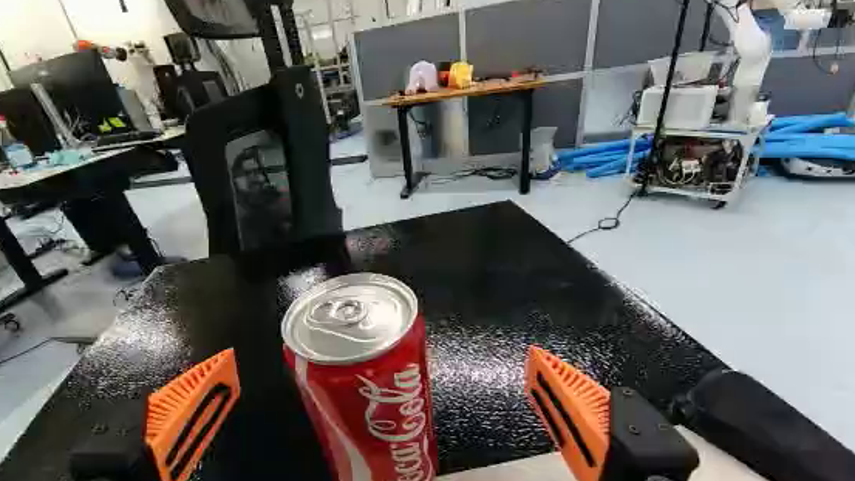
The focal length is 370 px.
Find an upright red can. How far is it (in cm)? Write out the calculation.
Position in the image: (364, 426)
Edges: (308, 410), (428, 376)
Size in the image = sqrt((428 - 308)**2 + (410 - 376)**2) = 125 px
Physical size ~ 5.0 cm
Distance = focal length * physical size / size in the image = 370 * 5.0 / 125 = 14.8 cm
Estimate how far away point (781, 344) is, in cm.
120.4
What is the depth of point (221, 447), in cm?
23.5
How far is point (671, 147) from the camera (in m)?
2.078
